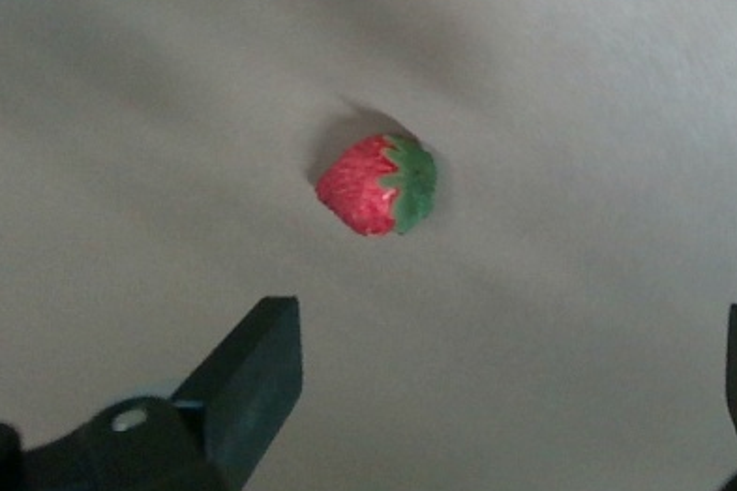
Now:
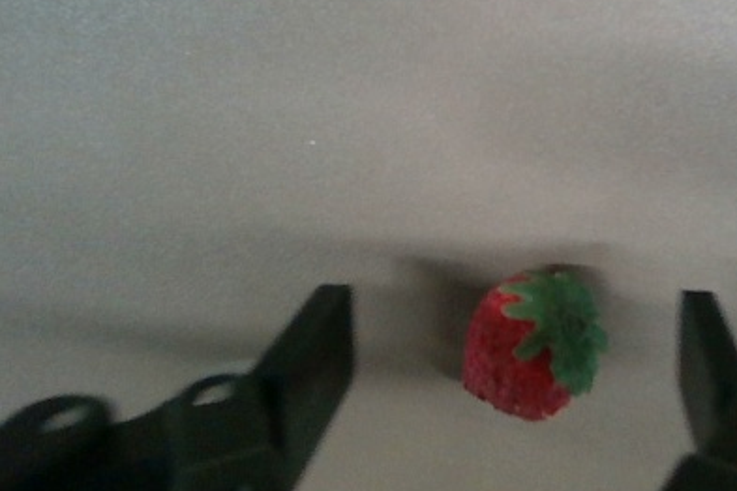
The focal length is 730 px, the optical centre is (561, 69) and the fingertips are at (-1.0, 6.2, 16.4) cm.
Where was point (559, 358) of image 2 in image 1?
[400, 200]
